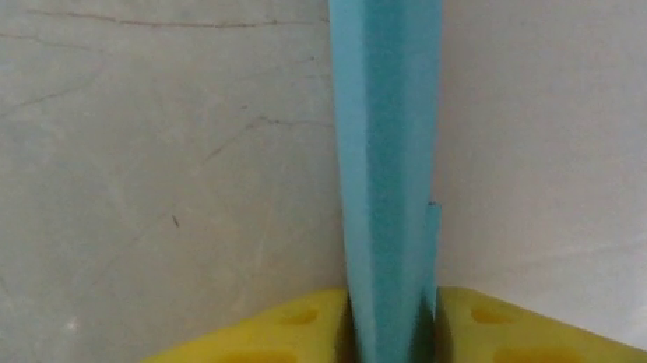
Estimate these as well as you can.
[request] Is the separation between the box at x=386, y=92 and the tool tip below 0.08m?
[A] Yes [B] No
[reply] A
